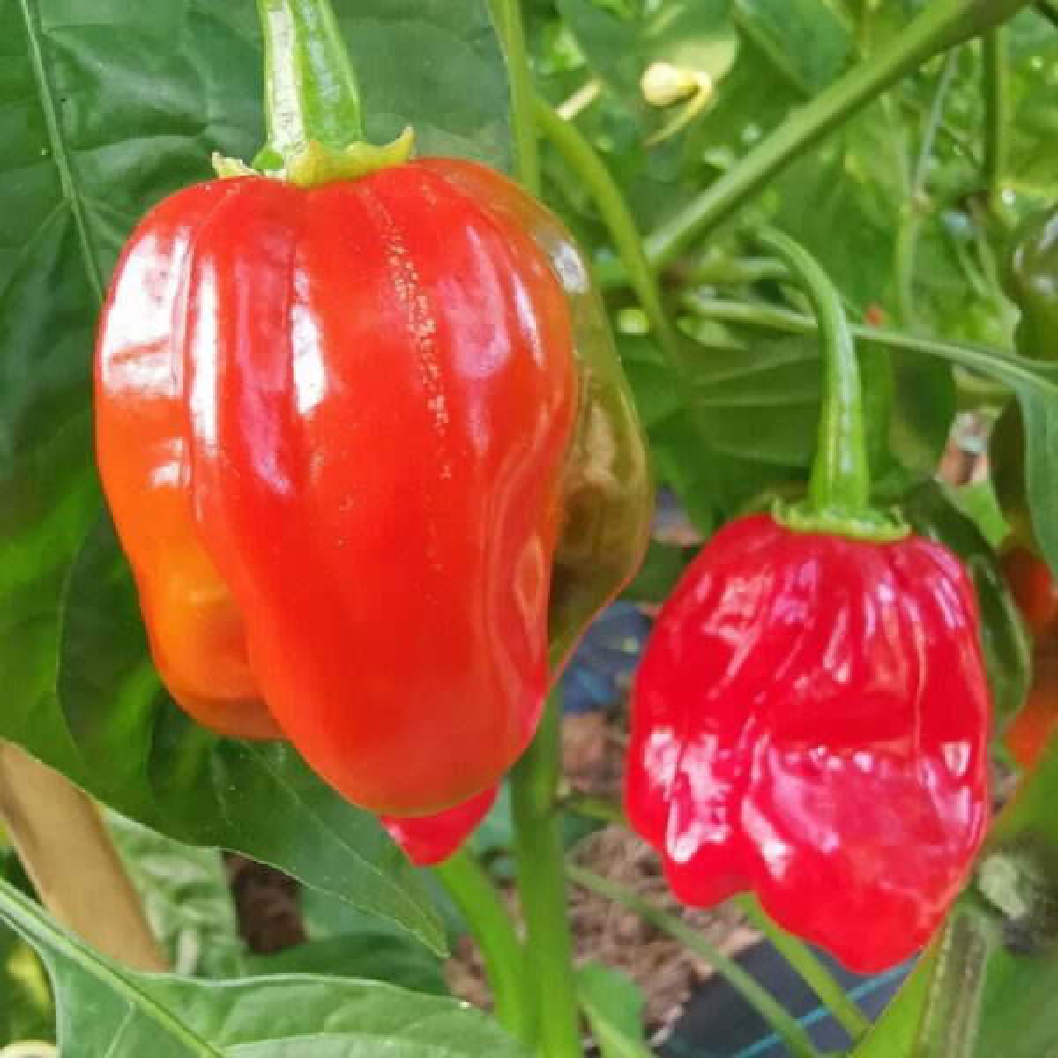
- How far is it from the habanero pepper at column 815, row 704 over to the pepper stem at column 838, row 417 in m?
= 0.030
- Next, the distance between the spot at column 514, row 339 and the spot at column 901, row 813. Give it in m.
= 0.077
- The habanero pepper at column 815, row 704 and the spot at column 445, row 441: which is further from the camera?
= habanero pepper at column 815, row 704
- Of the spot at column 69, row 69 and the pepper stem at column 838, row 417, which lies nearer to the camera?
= spot at column 69, row 69
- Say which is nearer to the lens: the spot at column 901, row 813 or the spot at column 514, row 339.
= spot at column 514, row 339
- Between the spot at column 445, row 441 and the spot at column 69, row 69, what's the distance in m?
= 0.051
